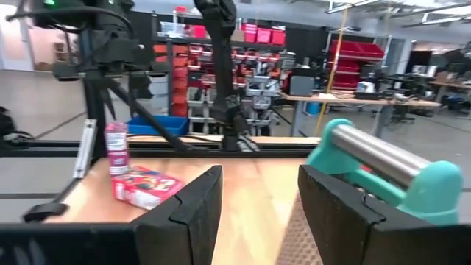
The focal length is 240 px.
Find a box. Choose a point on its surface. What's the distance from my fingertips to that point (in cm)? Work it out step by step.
Where the fingertips would meet: at (259, 174), depth ≈ 10.9 cm
Box: at (144, 187), depth ≈ 46.0 cm
Forward = object depth − fingertip depth = 46.0 − 10.9 = 35.1 cm
Right of the fingertips ≈ -18.8 cm
Down from the fingertips ≈ 8.5 cm
Straight-line distance = √(forward² + right² + down²) = √(35.1² + (-18.8)² + 8.5²) = 40.7 cm
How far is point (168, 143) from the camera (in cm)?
68.4
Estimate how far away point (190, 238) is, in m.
0.061
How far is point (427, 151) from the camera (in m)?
3.092
